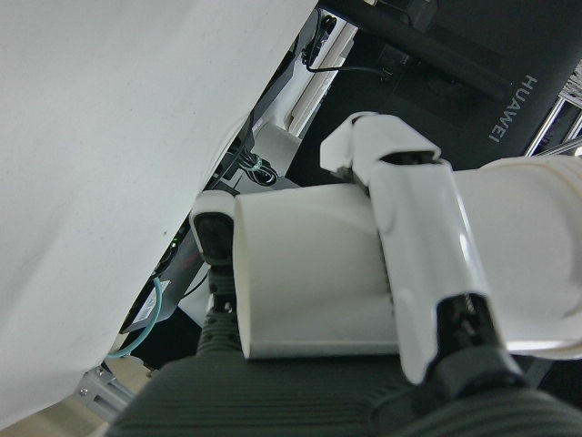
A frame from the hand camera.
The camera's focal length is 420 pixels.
Can you estimate how far the spot at pixel 422,233 is from the spot at pixel 306,88? (Unit: cm) Format: JSON
=> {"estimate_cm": 94.0}
Need depth of the spot at pixel 294,100 from the camera. (Unit: cm) Format: JSON
=> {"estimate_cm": 94.0}
What depth does the camera see the spot at pixel 265,212 at? (Unit: cm) Format: JSON
=> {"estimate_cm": 10.9}
When you look at this photo, can you tell me which of the two, the spot at pixel 3,352 or the spot at pixel 10,180, is positioned farther away from the camera that took it? Format: JSON
=> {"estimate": "spot at pixel 3,352"}
Camera-to-spot at pixel 350,269 range? (Unit: cm) Format: JSON
=> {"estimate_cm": 9.7}
Order the spot at pixel 422,233 and the spot at pixel 306,88 by distance to the camera: which is closest? Format: JSON
=> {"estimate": "spot at pixel 422,233"}
